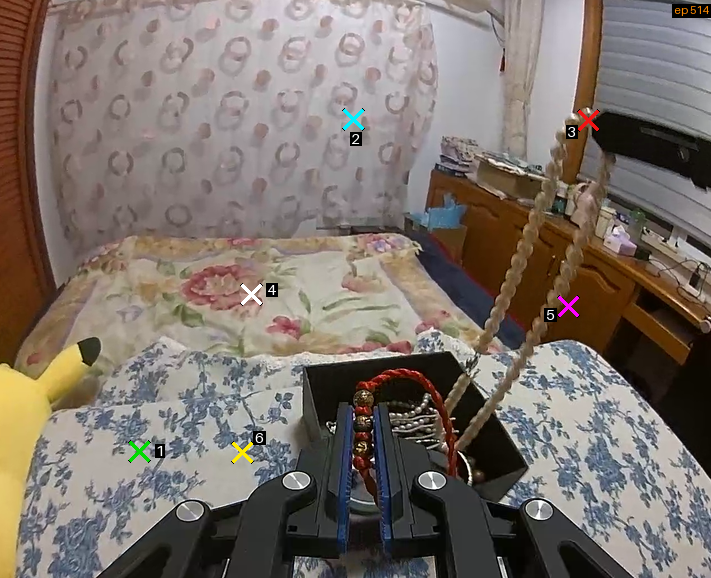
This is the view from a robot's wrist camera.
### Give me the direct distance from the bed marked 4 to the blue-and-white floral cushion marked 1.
Straight line: 785 millimeters.

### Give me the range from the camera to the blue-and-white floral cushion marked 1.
Roughly 215 millimeters.

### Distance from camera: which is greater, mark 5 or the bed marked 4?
mark 5

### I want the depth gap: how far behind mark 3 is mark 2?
That's about 1770 millimeters.

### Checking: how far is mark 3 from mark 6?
The distance is about 297 millimeters.

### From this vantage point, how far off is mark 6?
Depth: 235 millimeters.

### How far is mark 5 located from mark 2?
I'd say 1537 millimeters.

